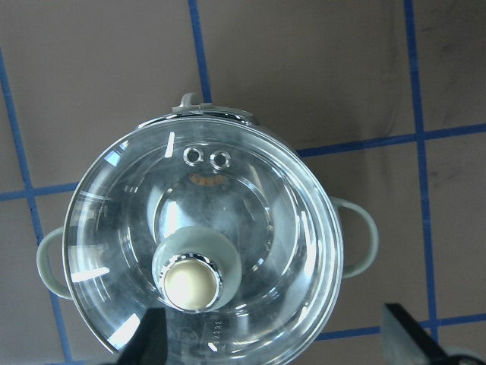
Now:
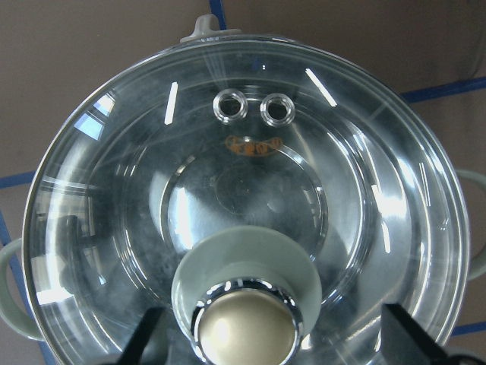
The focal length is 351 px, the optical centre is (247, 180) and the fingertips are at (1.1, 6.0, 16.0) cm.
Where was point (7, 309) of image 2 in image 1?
[46, 277]
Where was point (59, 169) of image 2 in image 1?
[90, 186]
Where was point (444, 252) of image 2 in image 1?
[331, 251]
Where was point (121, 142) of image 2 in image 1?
[129, 171]
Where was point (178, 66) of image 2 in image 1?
[165, 129]
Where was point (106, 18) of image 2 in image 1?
[126, 81]
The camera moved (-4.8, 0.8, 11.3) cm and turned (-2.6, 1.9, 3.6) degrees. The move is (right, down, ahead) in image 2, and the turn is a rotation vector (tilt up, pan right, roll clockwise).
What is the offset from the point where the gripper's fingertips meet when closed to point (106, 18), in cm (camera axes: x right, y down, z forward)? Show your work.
Same point in image 1: (126, 81)
Lens distortion: small
With the camera's turn undone = (126, 81) rotated by (2.6, -1.9, -3.6) degrees = (104, 71)
Shift in y = 71 - 18 = 53 px
Pixels from centre = 71 - 180 = -109 px
Depth = (focal length * move down - pixels from centre * move ahead) / shift = (351 * 0.8 - (-109) * 11.3) / 53 = (280.8 - (-1231.7)) / 53 = 1512.5 / 53 = 28.5 cm
Right of the camera = (x - centre x) * depth / focal length = (106 - 247) * 28.5 / 351 = -11.4 cm
Down from the camera = (y - centre y) * depth / focal length = (18 - 180) * 28.5 / 351 = -13.2 cm
Offset = (right, down, depth) - fingertips = (-11.4, -13.2, 28.5) - (1.1, 6.0, 16.0) = (-12.5, -19.2, 12.5) cm
Between the fingers? no
